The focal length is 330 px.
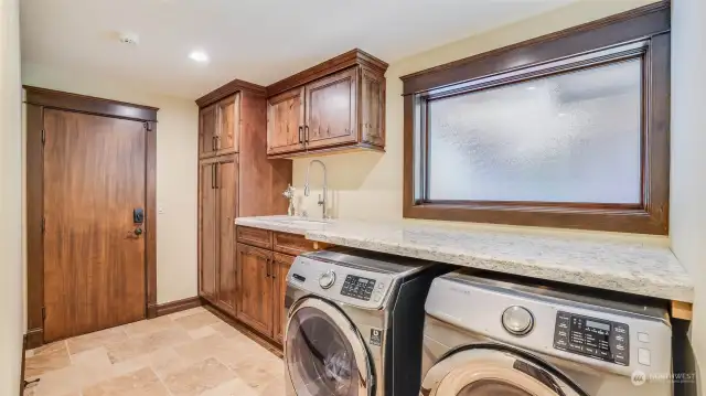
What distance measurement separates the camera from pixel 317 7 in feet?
5.88

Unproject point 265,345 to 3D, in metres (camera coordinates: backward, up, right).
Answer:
(-2.66, -1.20, -0.71)

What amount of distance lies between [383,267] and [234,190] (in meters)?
2.00

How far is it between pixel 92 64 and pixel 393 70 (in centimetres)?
237

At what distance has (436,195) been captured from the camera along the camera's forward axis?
7.79 feet

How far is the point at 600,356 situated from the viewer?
2.85 feet

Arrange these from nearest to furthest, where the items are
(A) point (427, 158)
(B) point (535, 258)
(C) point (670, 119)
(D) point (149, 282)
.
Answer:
(B) point (535, 258) → (C) point (670, 119) → (A) point (427, 158) → (D) point (149, 282)

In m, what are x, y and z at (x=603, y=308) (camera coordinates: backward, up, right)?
(-0.95, -0.32, 0.73)

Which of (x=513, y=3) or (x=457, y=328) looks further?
(x=513, y=3)

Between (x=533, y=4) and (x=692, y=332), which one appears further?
(x=533, y=4)

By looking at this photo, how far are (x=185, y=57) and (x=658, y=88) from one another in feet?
9.41

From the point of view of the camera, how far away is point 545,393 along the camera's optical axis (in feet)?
3.03

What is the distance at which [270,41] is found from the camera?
219 cm

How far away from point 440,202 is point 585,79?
1.08m

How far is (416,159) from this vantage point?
2.38 m

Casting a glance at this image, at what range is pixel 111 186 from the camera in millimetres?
2967

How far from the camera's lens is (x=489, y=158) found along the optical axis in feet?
6.92

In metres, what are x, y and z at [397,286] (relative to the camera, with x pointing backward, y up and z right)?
(-1.35, -0.37, 0.18)

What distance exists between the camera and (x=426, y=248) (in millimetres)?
1426

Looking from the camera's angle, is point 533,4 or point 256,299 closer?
point 533,4

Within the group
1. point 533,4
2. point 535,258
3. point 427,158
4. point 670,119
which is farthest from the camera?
point 427,158

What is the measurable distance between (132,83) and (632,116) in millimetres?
3771

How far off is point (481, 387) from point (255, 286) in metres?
2.06
